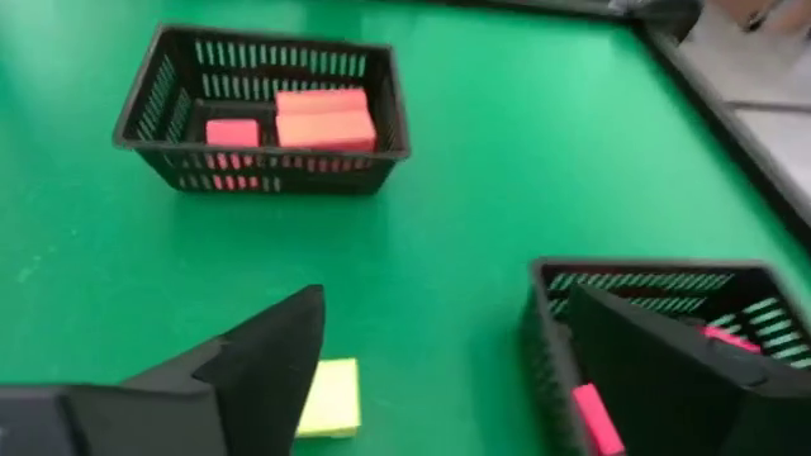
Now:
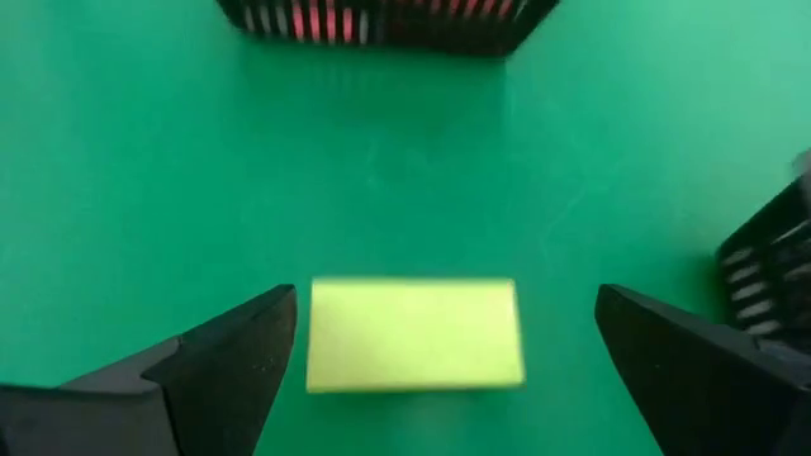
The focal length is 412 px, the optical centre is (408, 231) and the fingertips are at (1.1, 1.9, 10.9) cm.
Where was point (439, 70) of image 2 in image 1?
[322, 206]
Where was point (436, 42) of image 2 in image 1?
[318, 188]
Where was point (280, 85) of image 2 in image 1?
[205, 225]
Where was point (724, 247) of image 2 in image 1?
[518, 318]
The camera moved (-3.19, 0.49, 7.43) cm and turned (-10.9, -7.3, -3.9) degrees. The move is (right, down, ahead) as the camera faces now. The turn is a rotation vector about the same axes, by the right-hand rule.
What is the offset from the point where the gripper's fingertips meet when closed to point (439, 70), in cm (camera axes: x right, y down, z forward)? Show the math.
Same point in image 1: (322, 206)
Lens distortion: small
Corrected for the turn = (322, 206) rotated by (10.9, 7.3, 3.9) degrees = (379, 122)
Shift in x = 379 - 439 = -60 px
Pixels from centre = 379 - 408 = -29 px
Depth = (focal length · move right - pixels from centre · move ahead) / shift = (412 · (-3.19) - (-29) · 7.43) / (-60) = (-1314.28 - (-215.47)) / (-60) = -1098.81 / (-60) = 18.3 cm
Right of the camera = (x - centre x) · depth / focal length = (439 - 408) · 18.3 / 412 = 1.4 cm
Down from the camera = (y - centre y) · depth / focal length = (70 - 231) · 18.3 / 412 = -7.2 cm
Offset = (right, down, depth) - fingertips = (1.4, -7.2, 18.3) - (1.1, 1.9, 10.9) = (0.3, -9.1, 7.4) cm
Between the fingers? no
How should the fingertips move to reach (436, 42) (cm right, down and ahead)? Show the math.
Same point in image 1: (318, 188)
Lens distortion: small
Corrected for the turn = (318, 188) rotated by (10.9, 7.3, 3.9) degrees = (375, 103)
Shift in x = 375 - 436 = -61 px
Pixels from centre = 375 - 408 = -33 px
Depth = (focal length · move right - pixels from centre · move ahead) / shift = (412 · (-3.19) - (-33) · 7.43) / (-61) = (-1314.28 - (-245.19)) / (-61) = -1069.09 / (-61) = 17.5 cm
Right of the camera = (x - centre x) · depth / focal length = (436 - 408) · 17.5 / 412 = 1.2 cm
Down from the camera = (y - centre y) · depth / focal length = (42 - 231) · 17.5 / 412 = -8.0 cm
Offset = (right, down, depth) - fingertips = (1.2, -8.0, 17.5) - (1.1, 1.9, 10.9) = (0.1, -9.9, 6.6) cm
Between the fingers? no
